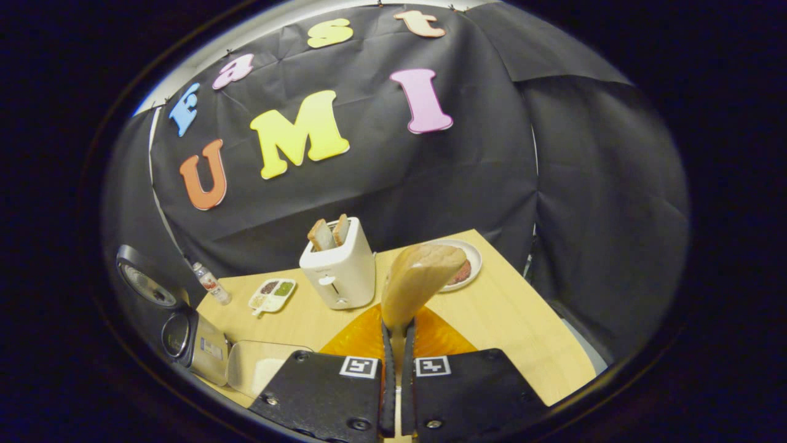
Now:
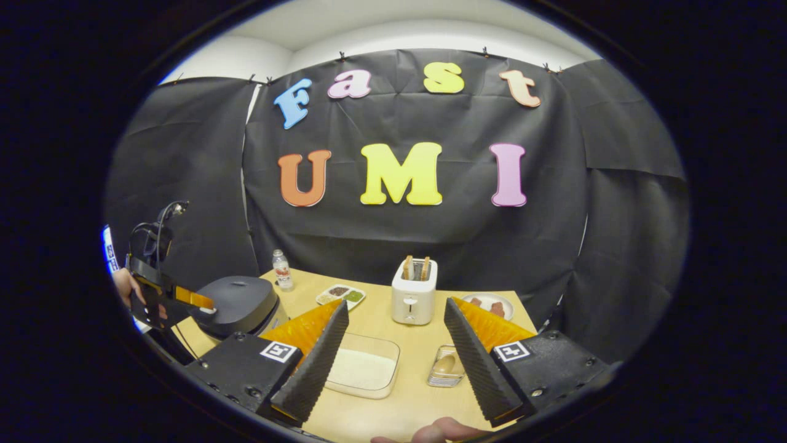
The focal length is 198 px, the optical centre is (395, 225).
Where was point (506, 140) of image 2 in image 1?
[410, 67]
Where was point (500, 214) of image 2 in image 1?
[425, 143]
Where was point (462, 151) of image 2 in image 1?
[360, 88]
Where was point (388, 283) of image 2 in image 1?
hidden
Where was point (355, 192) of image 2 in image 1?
[255, 170]
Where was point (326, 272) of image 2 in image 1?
[259, 268]
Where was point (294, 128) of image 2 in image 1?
[188, 132]
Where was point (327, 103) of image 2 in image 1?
[213, 96]
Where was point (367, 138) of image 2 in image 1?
[254, 111]
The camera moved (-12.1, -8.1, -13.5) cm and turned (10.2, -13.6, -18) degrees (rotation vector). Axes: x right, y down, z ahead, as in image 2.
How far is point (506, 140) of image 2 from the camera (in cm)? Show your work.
Same point in image 1: (410, 67)
Lens distortion: too large to triangulate
Estimated depth ≈ 68.1 cm
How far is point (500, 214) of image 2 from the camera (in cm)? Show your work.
Same point in image 1: (425, 143)
Lens distortion: too large to triangulate
Estimated depth ≈ 74.8 cm
